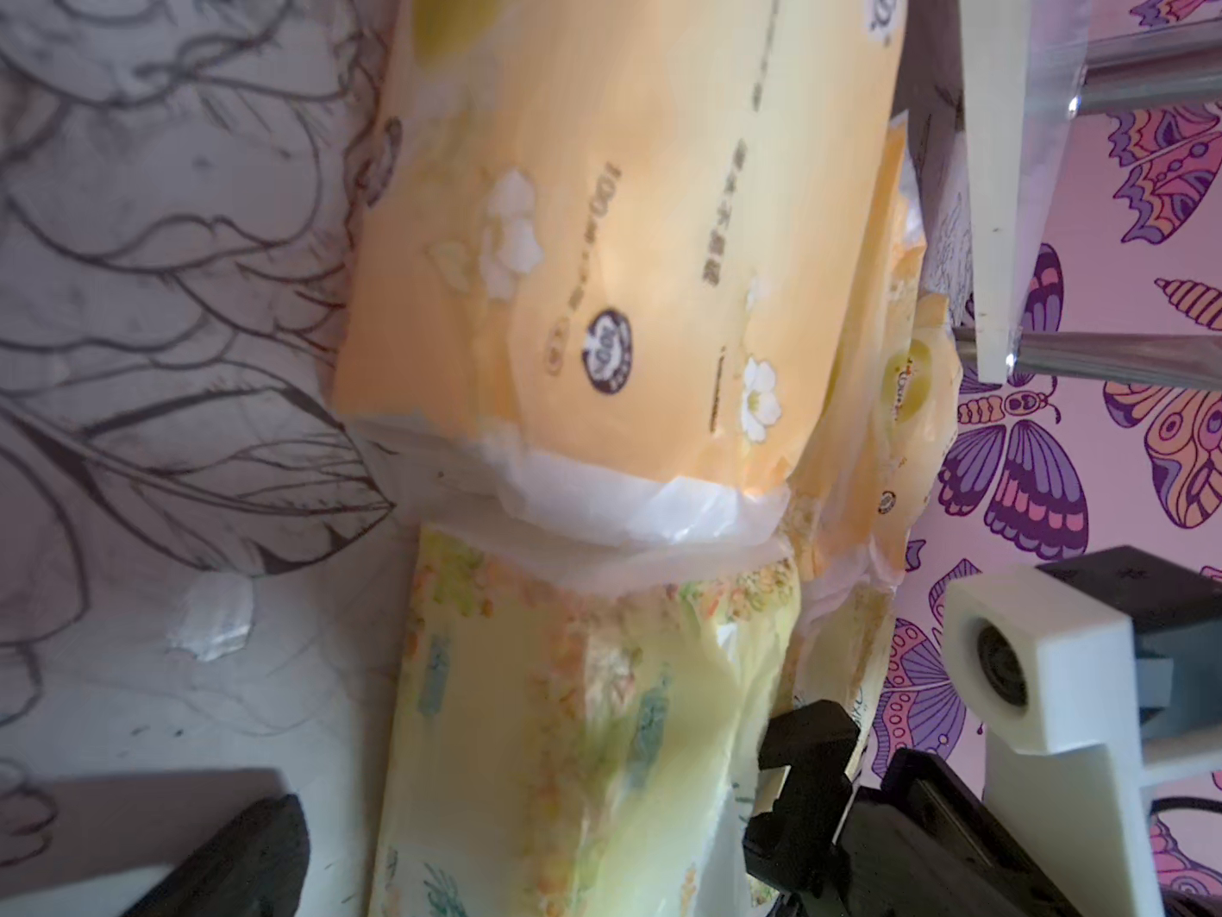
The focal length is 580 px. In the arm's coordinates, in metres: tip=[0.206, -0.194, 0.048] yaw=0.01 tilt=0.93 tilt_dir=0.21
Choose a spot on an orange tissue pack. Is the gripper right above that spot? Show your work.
Orange tissue pack: pixel (618, 268)
Going straight down, the gripper lands at: (425, 734)
Error right in the picture ≈ 0.007 m
Error up in the picture ≈ 0.082 m
Picture right, in the arm's axes = (cos(yaw), sin(yaw)) = (cos(0.01), sin(0.01)) = (1.000, 0.010)
Picture up, in the arm's axes = (-sin(yaw), cos(yaw)) = (-0.010, 1.000)
Move = error right * picture right + error up * picture up = 0.007 * (1.000, 0.010) + 0.082 * (-0.010, 1.000) = (0.006, 0.082) m
Target = tip + move = (0.206, -0.194) + (0.006, 0.082) = (0.212, -0.112) m
Length of the move = sqrt(0.006^2 + 0.082^2) = 0.082 m
Lined up (within 0.02 m)? 0.082 >= 0.02, so no
